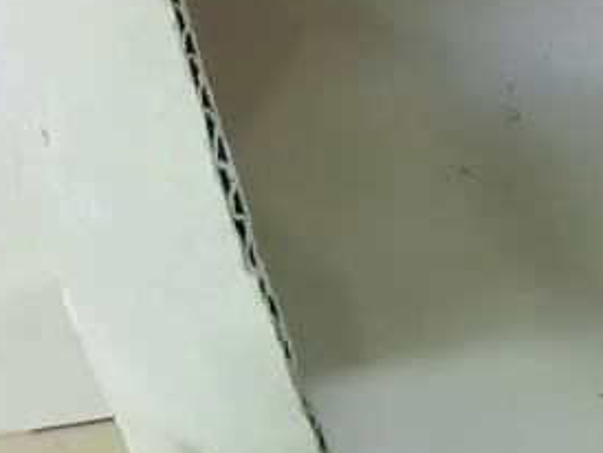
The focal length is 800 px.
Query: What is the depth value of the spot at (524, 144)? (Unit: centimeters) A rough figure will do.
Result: It's roughly 27 cm from the lens.
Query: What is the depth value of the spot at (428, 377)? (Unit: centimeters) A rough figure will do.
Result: It's roughly 30 cm from the lens.
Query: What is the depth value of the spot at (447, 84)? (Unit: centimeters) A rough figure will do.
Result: It's roughly 27 cm from the lens.
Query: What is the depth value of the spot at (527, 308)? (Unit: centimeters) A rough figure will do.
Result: It's roughly 28 cm from the lens.
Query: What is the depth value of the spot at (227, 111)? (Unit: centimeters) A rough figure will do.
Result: It's roughly 29 cm from the lens.
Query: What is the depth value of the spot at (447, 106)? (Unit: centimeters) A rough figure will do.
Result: It's roughly 27 cm from the lens.
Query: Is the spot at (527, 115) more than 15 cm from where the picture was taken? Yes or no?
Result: Yes
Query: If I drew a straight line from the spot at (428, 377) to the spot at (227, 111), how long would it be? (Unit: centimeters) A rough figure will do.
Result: Just about 12 cm.
